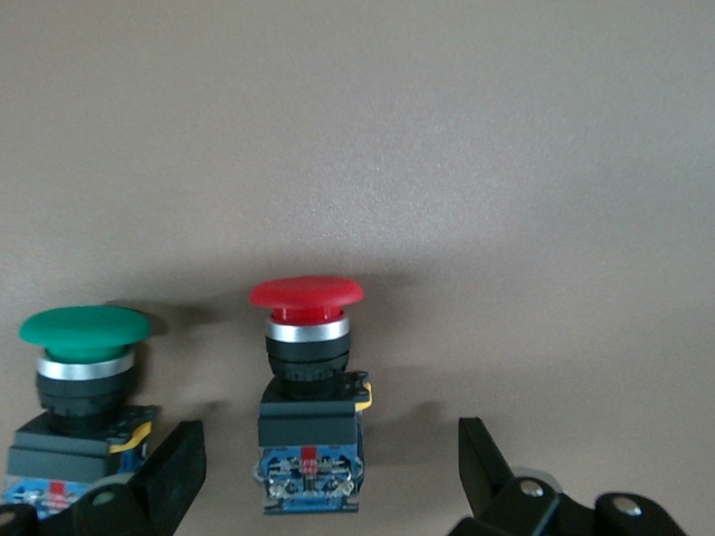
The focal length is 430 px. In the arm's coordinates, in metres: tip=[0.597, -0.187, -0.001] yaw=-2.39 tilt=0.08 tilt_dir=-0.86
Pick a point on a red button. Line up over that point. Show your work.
Red button: pixel (306, 392)
Going straight down, the gripper lands at: (331, 427)
Offset right in the image ≈ -0.008 m
Offset up in the image ≈ 0.016 m
Image right, in the arm's axes = (cos(yaw), sin(yaw)) = (cos(-2.39), sin(-2.39)) = (-0.731, -0.683)
Image up, in the arm's axes = (-sin(yaw), cos(yaw)) = (0.683, -0.731)
Move = offset right * image right + offset up * image up = -0.008 * (-0.731, -0.683) + 0.016 * (0.683, -0.731) = (0.017, -0.006) m
Goal = tip + move = (0.597, -0.187) + (0.017, -0.006) = (0.614, -0.193) m
Length of the move = sqrt(0.017^2 + (-0.006)^2) = 0.018 m
Lined up to begin with (within 0.02 m)? 0.018 < 0.02, so yes
